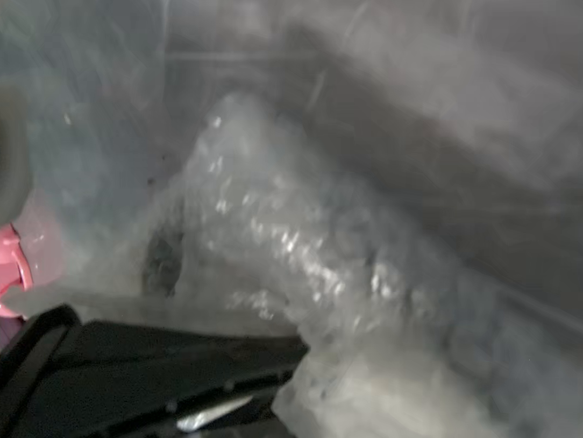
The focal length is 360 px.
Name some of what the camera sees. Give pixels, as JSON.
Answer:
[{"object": "wrap", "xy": [309, 247]}]

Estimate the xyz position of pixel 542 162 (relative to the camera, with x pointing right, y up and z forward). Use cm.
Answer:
(5.2, 1.1, 7.9)

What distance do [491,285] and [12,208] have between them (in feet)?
0.38

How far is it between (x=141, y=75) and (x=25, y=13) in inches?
3.86

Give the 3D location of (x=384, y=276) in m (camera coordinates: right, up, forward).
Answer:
(0.026, -0.015, 0.103)

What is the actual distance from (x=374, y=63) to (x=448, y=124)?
23mm

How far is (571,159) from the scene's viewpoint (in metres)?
0.08

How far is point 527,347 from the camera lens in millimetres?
91

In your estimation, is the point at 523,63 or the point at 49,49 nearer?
the point at 523,63

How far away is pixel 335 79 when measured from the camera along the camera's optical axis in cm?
9.8

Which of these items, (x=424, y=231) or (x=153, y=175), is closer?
(x=424, y=231)

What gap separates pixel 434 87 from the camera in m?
0.09

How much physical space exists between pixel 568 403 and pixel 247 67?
118 mm

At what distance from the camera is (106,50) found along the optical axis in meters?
0.15

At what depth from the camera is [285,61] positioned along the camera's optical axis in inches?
4.10

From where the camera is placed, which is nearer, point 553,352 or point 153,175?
point 553,352

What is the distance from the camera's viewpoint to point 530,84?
7.7 cm

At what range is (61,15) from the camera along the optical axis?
161 millimetres
